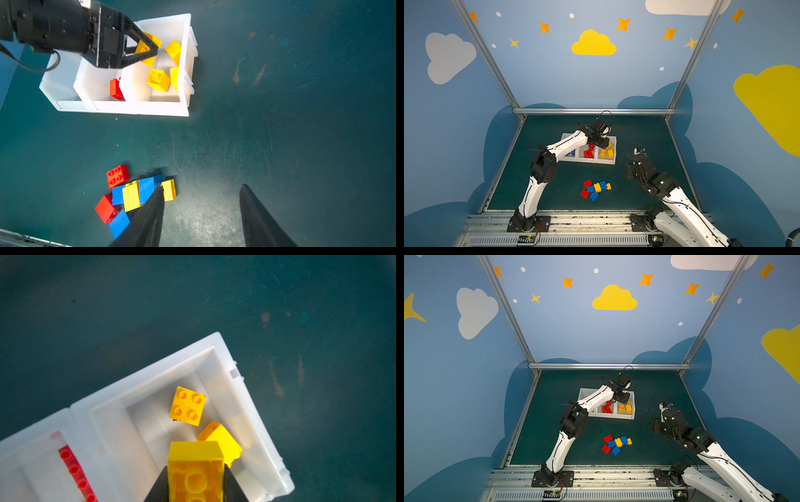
End effector frame, image vertical: up or down toward the yellow lego @ (195, 453)?
Head up to aim at the yellow lego @ (195, 453).
Could you estimate how far the yellow lego @ (195, 453) is from the camera?
Approximately 8.4 cm.
